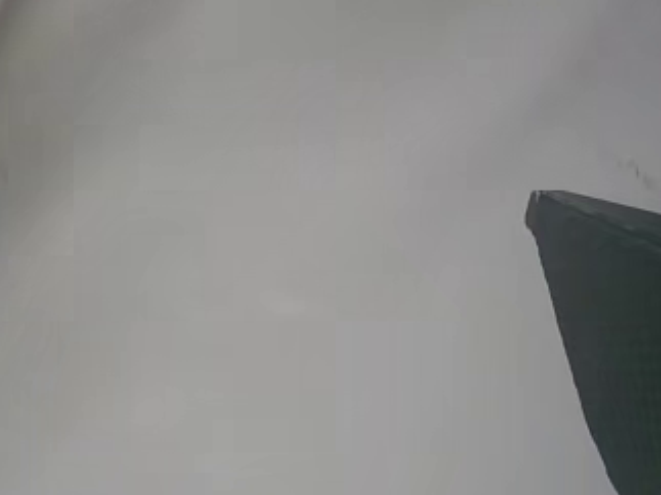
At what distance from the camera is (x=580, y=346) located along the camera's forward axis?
0.323ft

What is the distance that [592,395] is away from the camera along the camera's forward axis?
0.096m

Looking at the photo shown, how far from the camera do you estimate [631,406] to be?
0.286 feet

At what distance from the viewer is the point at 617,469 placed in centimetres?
9.1

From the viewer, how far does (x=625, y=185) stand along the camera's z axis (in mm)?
319
